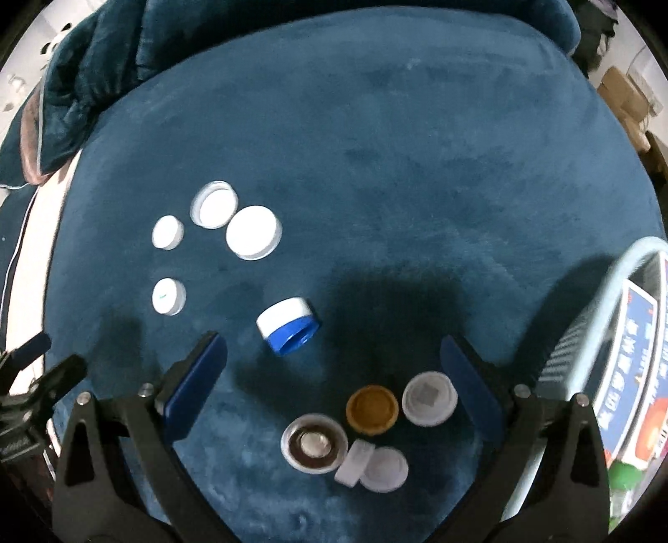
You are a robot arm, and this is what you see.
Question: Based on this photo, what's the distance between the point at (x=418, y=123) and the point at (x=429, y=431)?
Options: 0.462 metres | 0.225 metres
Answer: 0.225 metres

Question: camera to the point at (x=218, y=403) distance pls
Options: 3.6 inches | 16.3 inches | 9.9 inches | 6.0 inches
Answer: 6.0 inches

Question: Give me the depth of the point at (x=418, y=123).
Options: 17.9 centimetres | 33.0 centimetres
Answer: 17.9 centimetres

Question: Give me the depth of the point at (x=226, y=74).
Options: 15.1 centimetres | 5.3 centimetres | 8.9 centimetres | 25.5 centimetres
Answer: 25.5 centimetres

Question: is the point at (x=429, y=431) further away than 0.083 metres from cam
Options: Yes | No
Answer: Yes

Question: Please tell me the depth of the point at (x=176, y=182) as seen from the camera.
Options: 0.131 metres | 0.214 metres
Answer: 0.214 metres

